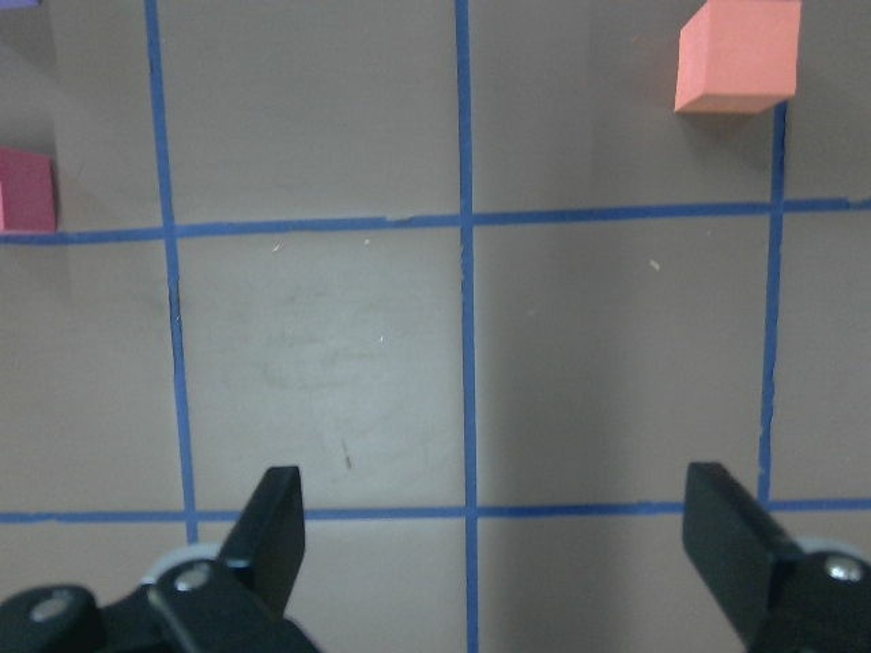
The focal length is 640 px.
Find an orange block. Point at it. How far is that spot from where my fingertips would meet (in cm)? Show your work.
Where the fingertips would meet: pixel (492, 478), depth ~ 15.9 cm
Orange block: pixel (739, 44), depth ~ 42.0 cm
Forward = object depth - fingertip depth = 42.0 - 15.9 = 26.1 cm
Right of the fingertips ~ 18.3 cm
Down from the fingertips ~ -22.4 cm
Total distance = sqrt(forward**2 + right**2 + down**2) = sqrt(26.1**2 + 18.3**2 + (-22.4)**2) = 39.0 cm
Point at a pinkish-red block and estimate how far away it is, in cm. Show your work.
Location: (25, 173)
Edge pixels: (27, 153), (27, 231)
Span in the image = 231 - 153 = 78 px
Real span ~ 6.0 cm
Depth = focal length * real span / span in the image = 640 * 6.0 / 78 = 49.2 cm
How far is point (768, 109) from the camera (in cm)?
48.2
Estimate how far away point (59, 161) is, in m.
0.504
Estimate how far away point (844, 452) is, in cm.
51.4
